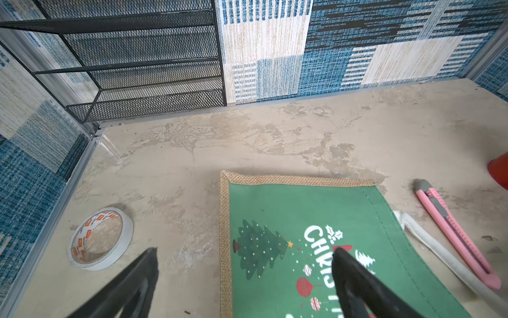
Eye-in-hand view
Aligning the TCP with the tape roll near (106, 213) requires a shift to the left.
The sideways correction needed to align the end effector with the pink knife is 329 mm right.
The approach-axis offset between the TCP and the tape roll is 186 mm.
